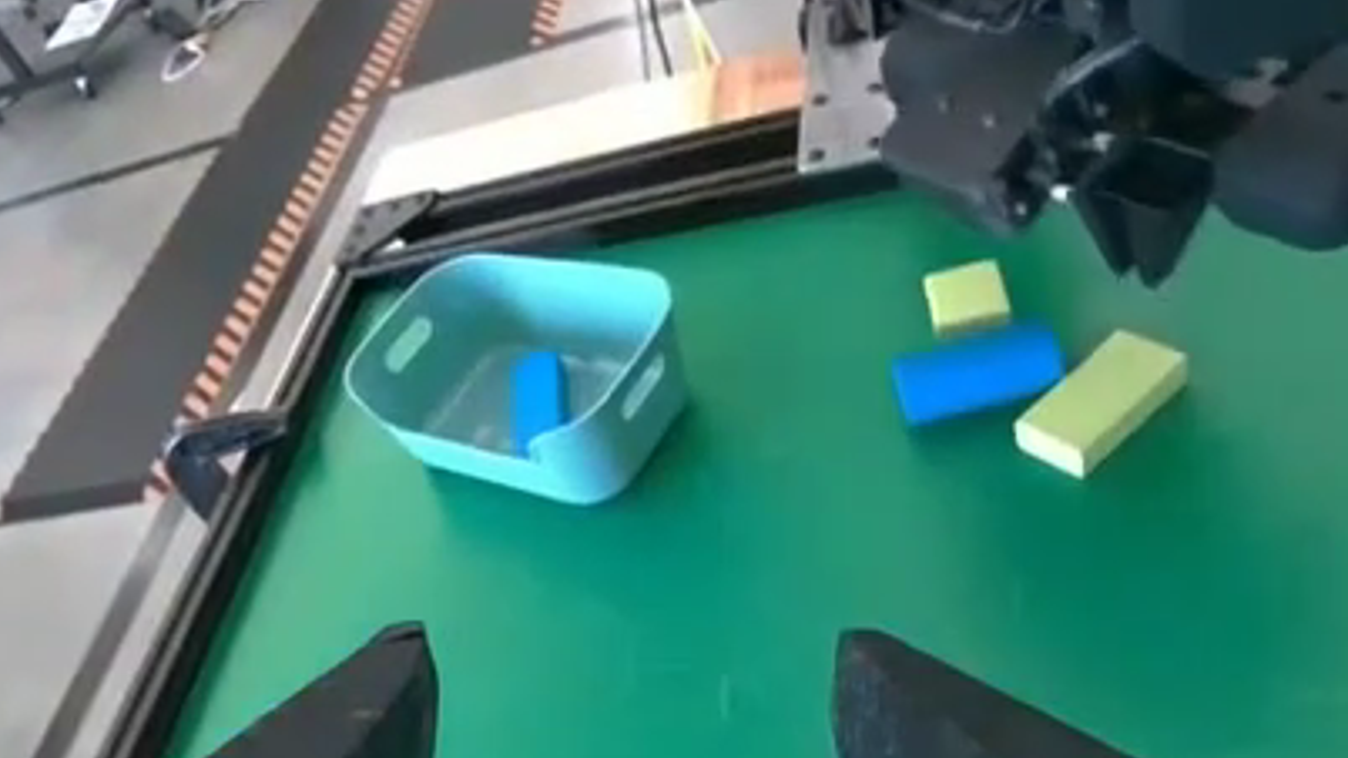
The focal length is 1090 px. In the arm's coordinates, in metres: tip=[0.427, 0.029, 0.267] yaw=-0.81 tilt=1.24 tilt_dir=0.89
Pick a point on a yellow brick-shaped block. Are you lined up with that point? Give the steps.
Yellow brick-shaped block: pixel (1114, 390)
Spot straight below the gripper: below the image
Error right in the image ≈ 0.142 m
Error up in the image ≈ 0.267 m
Image right, in the arm's axes = (cos(yaw), sin(yaw)) = (cos(-0.81), sin(-0.81)) = (0.689, -0.724)
Image up, in the arm's axes = (-sin(yaw), cos(yaw)) = (0.724, 0.689)
Move = error right × image right + error up × image up = 0.142 × (0.689, -0.724) + 0.267 × (0.724, 0.689) = (0.291, 0.081) m
Goal = tip + move = (0.427, 0.029) + (0.291, 0.081) = (0.718, 0.110) m
Distance to move = √(0.291² + 0.081²) = 0.302 m
Lined up (within 0.02 m)? 0.302 ≥ 0.02, so no
